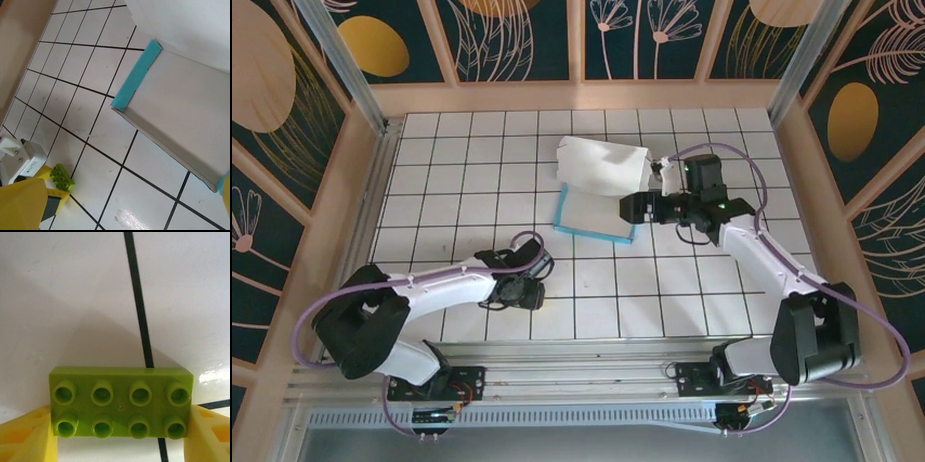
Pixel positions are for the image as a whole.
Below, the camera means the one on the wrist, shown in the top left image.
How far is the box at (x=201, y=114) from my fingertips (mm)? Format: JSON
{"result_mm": 190}
